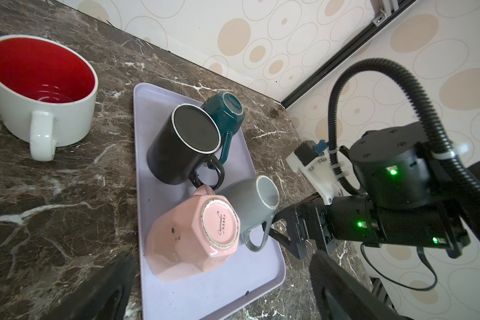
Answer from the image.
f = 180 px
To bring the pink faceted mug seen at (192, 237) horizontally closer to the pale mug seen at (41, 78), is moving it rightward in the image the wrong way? Yes.
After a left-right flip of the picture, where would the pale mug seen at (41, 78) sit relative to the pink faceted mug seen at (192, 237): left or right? Right.
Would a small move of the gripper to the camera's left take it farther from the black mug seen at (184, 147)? No.
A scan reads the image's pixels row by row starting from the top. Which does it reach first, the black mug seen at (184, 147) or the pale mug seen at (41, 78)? The pale mug.
